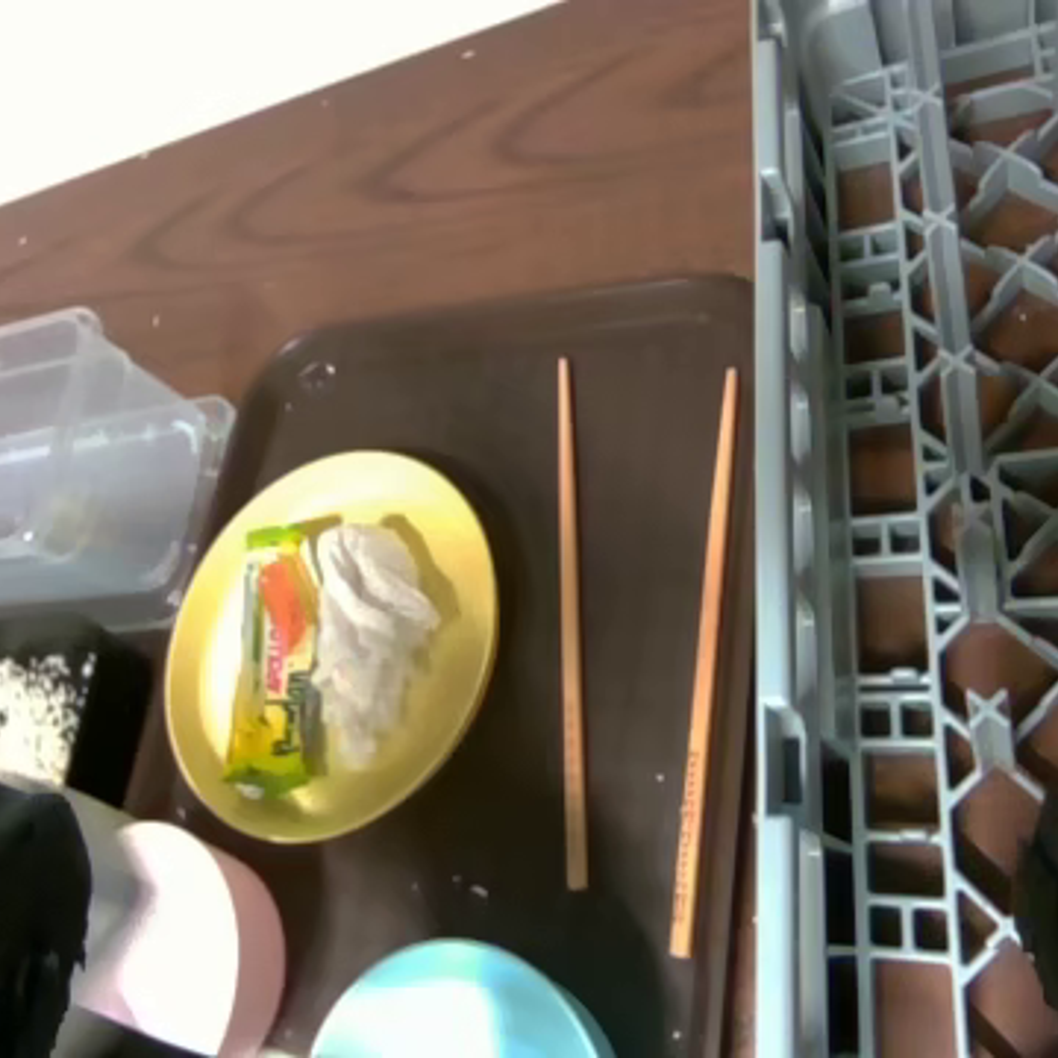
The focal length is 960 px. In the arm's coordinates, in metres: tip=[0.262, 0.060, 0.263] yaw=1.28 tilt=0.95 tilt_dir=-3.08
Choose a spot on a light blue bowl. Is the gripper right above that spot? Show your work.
Light blue bowl: pixel (451, 1000)
Going straight down, the gripper lands at: (890, 946)
Offset right in the image ≈ -0.150 m
Offset up in the image ≈ -0.017 m
Image right, in the arm's axes = (cos(yaw), sin(yaw)) = (cos(1.28), sin(1.28)) = (0.287, 0.958)
Image up, in the arm's axes = (-sin(yaw), cos(yaw)) = (-0.958, 0.287)
Move = offset right × image right + offset up × image up = -0.150 × (0.287, 0.958) + (-0.017) × (-0.958, 0.287) = (-0.027, -0.149) m
Goal = tip + move = (0.262, 0.060) + (-0.027, -0.149) = (0.235, -0.089) m
Length of the move = √((-0.027)² + (-0.149)²) = 0.151 m
Lined up (within 0.02 m)? 0.151 ≥ 0.02, so no
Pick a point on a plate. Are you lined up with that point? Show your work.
Plate: pixel (360, 486)
Going straight down, the gripper lands at: (890, 946)
Offset right in the image ≈ -0.221 m
Offset up in the image ≈ 0.212 m
Image right, in the arm's axes = (cos(yaw), sin(yaw)) = (cos(1.28), sin(1.28)) = (0.287, 0.958)
Image up, in the arm's axes = (-sin(yaw), cos(yaw)) = (-0.958, 0.287)
Move = offset right × image right + offset up × image up = -0.221 × (0.287, 0.958) + 0.212 × (-0.958, 0.287) = (-0.267, -0.151) m
Goal = tip + move = (0.262, 0.060) + (-0.267, -0.151) = (-0.005, -0.091) m
Length of the move = √((-0.267)² + (-0.151)²) = 0.307 m
Lined up (within 0.02 m)? 0.307 ≥ 0.02, so no
